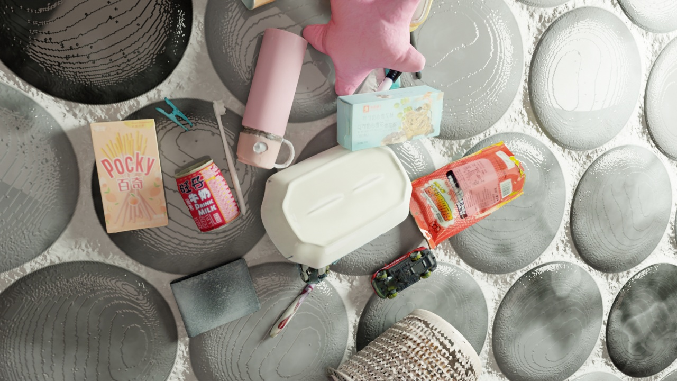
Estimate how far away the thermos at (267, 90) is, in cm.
72.3
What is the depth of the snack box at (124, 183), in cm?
69.5
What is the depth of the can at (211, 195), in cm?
71.3
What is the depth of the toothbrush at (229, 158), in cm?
74.1
